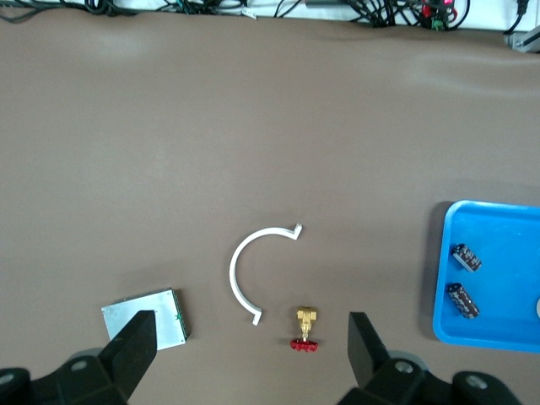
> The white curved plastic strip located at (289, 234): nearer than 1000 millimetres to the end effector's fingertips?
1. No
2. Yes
2
